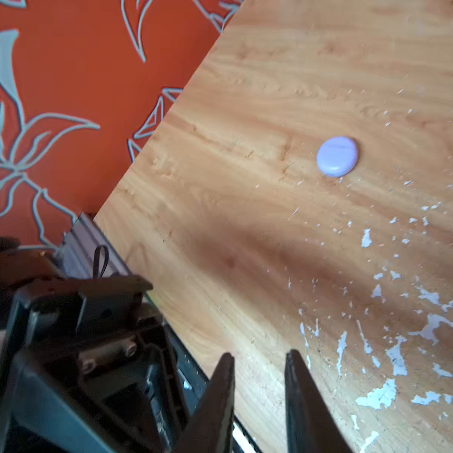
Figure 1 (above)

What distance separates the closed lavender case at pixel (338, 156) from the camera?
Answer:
0.311 metres
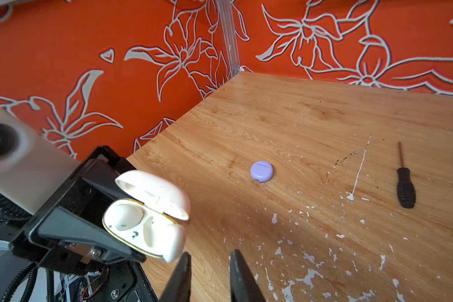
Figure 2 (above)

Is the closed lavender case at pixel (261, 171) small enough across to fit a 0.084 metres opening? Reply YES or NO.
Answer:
YES
